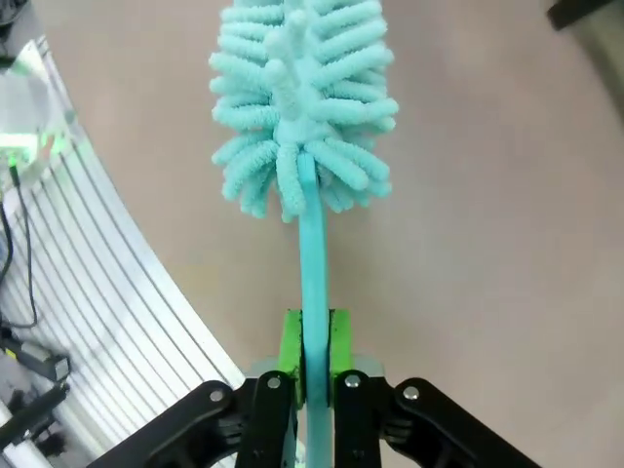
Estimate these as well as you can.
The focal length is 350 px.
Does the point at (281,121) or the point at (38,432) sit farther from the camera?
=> That's the point at (38,432).
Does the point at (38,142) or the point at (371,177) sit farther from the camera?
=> That's the point at (38,142).
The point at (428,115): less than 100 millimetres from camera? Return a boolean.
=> False
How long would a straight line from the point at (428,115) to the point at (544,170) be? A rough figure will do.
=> Roughly 115 millimetres.
